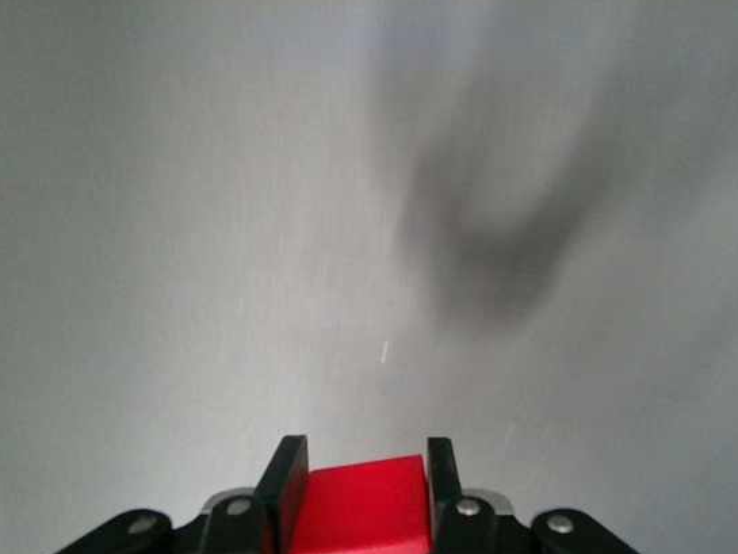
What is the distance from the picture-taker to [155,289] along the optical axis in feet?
0.732

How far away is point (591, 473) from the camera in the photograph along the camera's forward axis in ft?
0.769

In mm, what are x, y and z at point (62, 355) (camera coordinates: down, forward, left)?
(37, 251, 145)

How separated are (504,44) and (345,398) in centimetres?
15.6

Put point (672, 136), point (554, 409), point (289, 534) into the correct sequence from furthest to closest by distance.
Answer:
point (554, 409), point (672, 136), point (289, 534)

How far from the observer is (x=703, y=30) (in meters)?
0.149

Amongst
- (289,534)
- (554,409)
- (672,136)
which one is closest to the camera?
(289,534)

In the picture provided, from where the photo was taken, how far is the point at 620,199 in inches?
6.89

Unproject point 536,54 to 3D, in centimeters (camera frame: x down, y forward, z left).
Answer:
(-6.8, 15.9, -5.1)

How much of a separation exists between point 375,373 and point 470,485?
0.079 metres

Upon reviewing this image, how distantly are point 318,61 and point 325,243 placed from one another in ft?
0.210

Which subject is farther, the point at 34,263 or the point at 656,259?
the point at 34,263

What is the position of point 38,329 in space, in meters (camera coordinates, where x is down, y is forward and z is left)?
(0.024, 0.245, 0.152)

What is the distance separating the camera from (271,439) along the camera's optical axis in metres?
0.256

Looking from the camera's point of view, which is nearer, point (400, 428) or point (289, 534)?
point (289, 534)

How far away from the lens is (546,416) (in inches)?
8.78

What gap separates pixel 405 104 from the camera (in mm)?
172

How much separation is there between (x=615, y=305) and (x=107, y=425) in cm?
24.8

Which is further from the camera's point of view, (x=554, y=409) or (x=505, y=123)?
(x=554, y=409)

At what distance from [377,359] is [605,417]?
101 millimetres

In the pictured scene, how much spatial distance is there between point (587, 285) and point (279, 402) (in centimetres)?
14.4

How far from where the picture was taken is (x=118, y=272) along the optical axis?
22.2 cm

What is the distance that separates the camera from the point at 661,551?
9.89 inches
